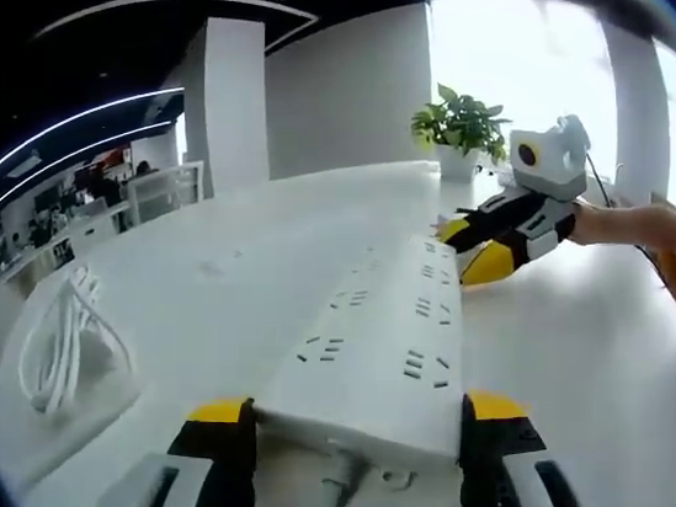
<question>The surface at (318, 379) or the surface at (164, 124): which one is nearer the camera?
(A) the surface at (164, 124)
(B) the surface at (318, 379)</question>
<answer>(B)</answer>
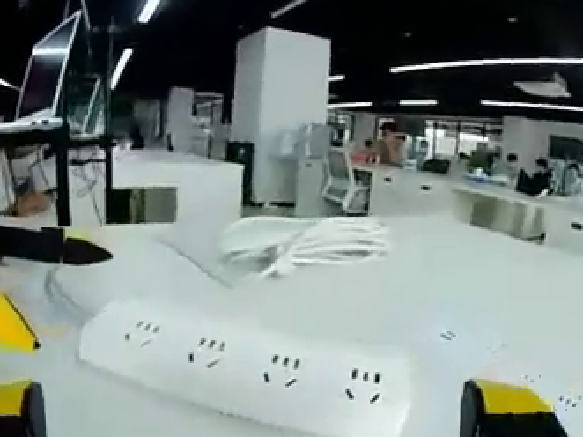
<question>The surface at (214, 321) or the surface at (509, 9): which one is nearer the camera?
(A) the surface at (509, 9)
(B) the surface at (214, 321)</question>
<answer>(B)</answer>
